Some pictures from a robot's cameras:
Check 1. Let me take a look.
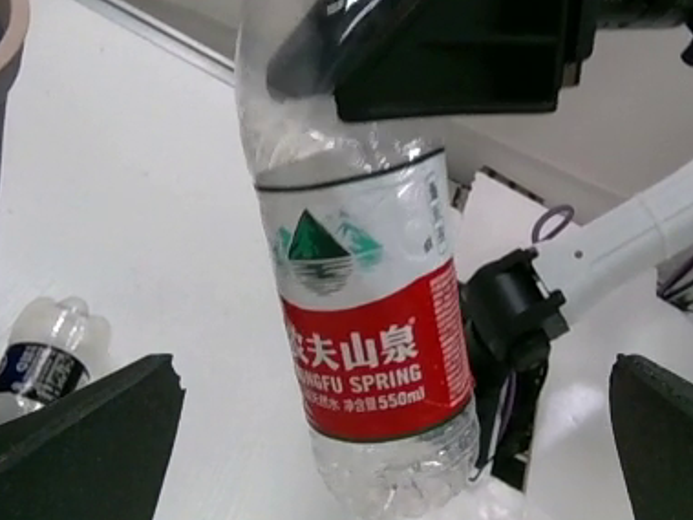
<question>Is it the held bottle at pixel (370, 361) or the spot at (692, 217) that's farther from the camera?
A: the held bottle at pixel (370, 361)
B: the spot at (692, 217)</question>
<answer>B: the spot at (692, 217)</answer>
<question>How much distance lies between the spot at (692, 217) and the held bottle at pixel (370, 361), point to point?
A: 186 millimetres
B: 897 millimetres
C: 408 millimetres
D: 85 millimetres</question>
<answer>C: 408 millimetres</answer>
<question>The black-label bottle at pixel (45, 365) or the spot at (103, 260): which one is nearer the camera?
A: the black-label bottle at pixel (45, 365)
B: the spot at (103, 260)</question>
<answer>A: the black-label bottle at pixel (45, 365)</answer>
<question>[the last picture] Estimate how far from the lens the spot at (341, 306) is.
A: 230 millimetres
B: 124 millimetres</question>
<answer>A: 230 millimetres</answer>
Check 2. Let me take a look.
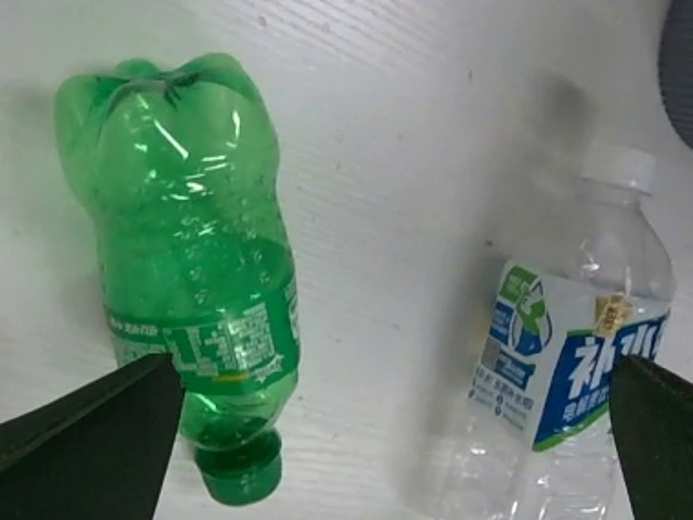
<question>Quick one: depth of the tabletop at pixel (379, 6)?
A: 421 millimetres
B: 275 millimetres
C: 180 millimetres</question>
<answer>B: 275 millimetres</answer>
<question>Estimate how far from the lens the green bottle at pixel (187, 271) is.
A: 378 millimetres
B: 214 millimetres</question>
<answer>B: 214 millimetres</answer>
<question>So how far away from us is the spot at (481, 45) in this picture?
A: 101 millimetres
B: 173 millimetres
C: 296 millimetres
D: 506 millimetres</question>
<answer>C: 296 millimetres</answer>
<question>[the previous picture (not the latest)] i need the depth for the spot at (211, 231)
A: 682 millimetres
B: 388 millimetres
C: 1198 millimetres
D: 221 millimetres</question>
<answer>A: 682 millimetres</answer>
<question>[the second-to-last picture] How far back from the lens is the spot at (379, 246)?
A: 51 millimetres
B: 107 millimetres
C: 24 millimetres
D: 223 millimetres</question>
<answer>D: 223 millimetres</answer>
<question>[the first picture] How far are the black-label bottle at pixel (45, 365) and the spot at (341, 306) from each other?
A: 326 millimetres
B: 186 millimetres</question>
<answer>A: 326 millimetres</answer>
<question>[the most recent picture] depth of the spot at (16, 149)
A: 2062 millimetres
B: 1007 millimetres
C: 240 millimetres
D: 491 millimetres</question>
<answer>C: 240 millimetres</answer>
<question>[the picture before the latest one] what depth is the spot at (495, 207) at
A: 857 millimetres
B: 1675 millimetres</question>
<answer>A: 857 millimetres</answer>
